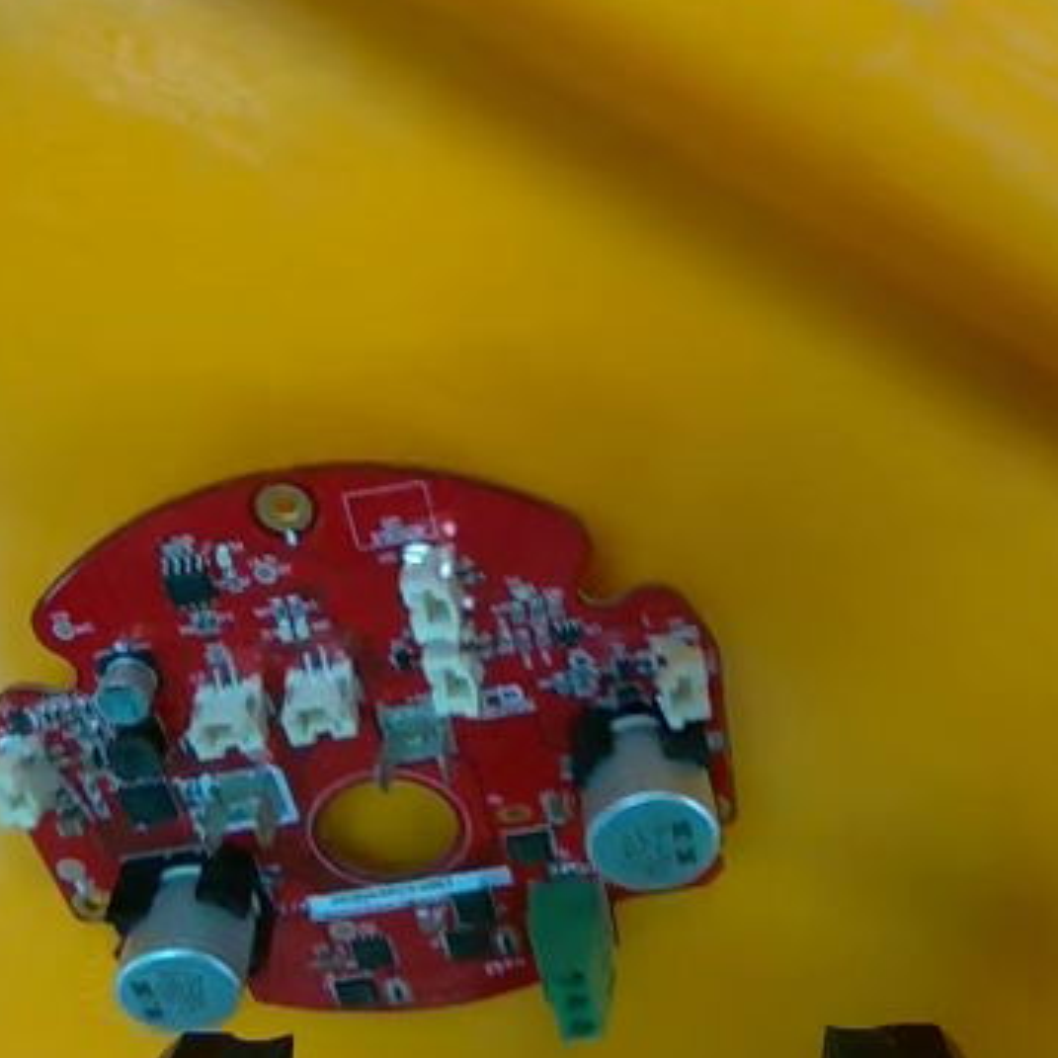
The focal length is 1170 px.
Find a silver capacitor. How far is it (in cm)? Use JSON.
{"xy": [644, 819], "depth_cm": 13.6}
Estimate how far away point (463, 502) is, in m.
0.136
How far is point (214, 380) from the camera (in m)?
0.138
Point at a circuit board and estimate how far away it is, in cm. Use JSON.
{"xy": [238, 665], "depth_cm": 14.1}
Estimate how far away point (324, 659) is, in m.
0.141
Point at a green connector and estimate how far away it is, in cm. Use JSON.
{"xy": [570, 929], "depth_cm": 15.7}
